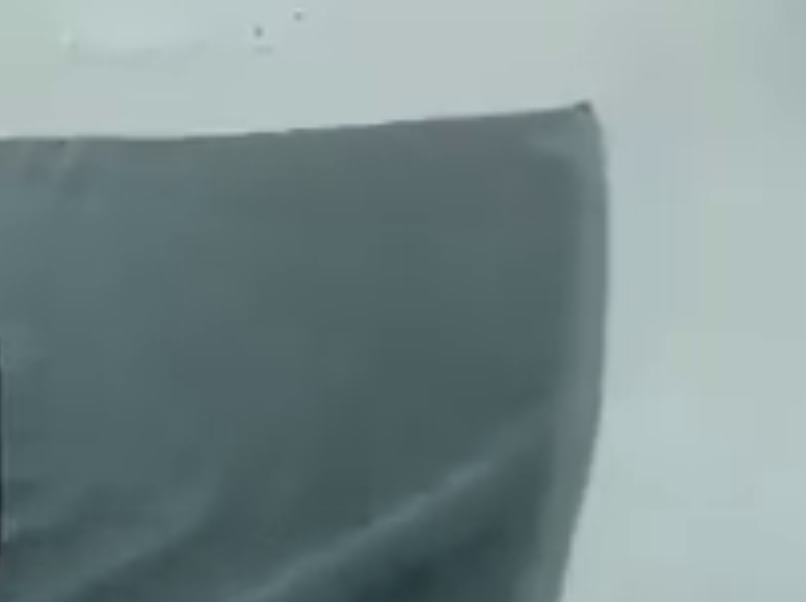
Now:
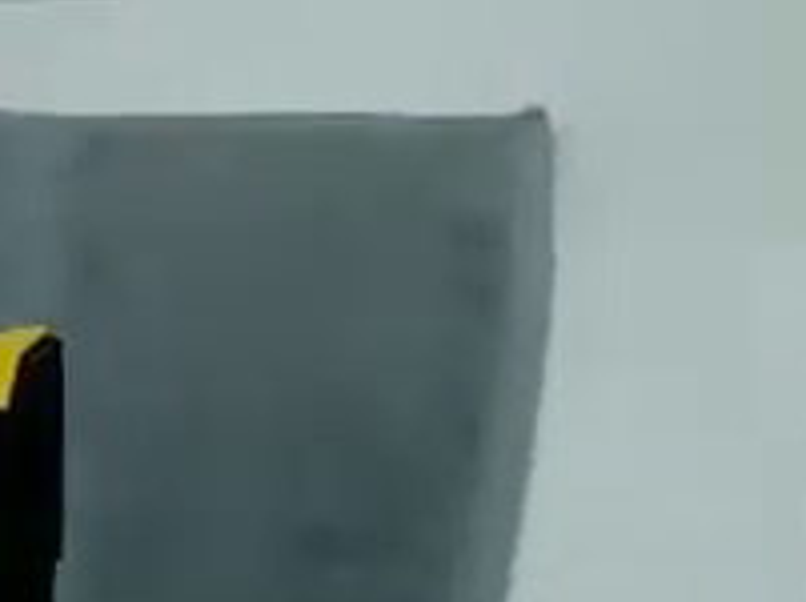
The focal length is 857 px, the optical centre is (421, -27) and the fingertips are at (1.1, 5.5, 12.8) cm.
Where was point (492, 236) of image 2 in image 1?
[559, 205]
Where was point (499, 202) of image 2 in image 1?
[563, 177]
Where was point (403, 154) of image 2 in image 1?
[482, 142]
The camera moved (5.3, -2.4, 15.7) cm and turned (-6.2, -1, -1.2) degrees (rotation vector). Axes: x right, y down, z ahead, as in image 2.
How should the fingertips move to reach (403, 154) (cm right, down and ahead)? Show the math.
Match in image 1: (482, 142)
Lens distortion: small
Corrected for the turn = (482, 142) rotated by (6.2, 1, 1.2) degrees = (493, 49)
Parallax in y = 49 − 154 = -105 px
Pixels from centre = 49 − (-27) = 76 px
Depth = (focal length × move down − pixels from centre × move ahead) ÷ parallax = (857 × (-2.4) − 76 × 15.7) ÷ (-105) = (-2056.8 − 1193.2) ÷ (-105) = -3250 ÷ (-105) = 31.0 cm
Right of the camera ≈ -0.7 cm
Down from the camera ≈ 6.7 cm
From the fingertips = (right, down, depth) − fingertips = (-0.7, 6.7, 31.0) − (1.1, 5.5, 12.8) = (-1.8, 1.2, 18.2) cm
Is that point where the fingertips would close? no
